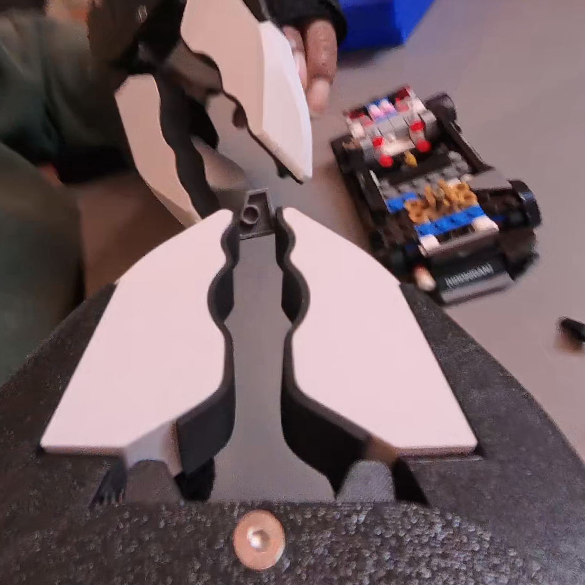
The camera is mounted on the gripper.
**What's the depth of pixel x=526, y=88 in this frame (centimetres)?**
about 27.9 centimetres

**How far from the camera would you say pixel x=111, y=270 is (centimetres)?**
about 33.0 centimetres

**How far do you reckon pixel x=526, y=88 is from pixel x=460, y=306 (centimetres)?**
about 17.0 centimetres

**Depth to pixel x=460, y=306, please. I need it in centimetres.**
about 21.7 centimetres

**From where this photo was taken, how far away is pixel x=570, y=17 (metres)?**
about 0.301 metres

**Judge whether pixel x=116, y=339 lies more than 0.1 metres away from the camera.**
no

